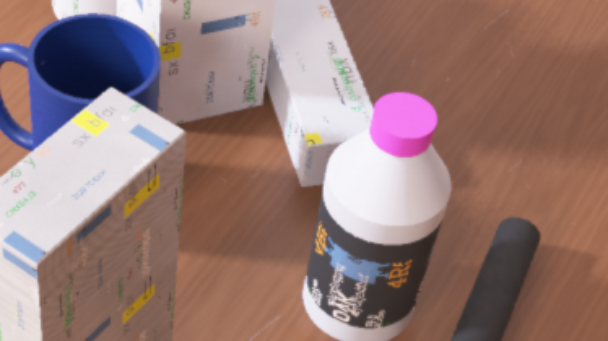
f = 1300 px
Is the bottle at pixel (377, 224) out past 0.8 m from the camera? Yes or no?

no

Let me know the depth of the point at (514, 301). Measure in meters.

roughly 0.705 m

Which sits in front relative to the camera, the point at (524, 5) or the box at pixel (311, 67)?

the box at pixel (311, 67)

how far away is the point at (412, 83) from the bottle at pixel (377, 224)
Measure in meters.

roughly 0.233 m

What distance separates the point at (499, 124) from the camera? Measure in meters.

roughly 0.823 m

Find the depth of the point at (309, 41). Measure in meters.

roughly 0.801 m

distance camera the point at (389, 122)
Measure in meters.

roughly 0.607 m

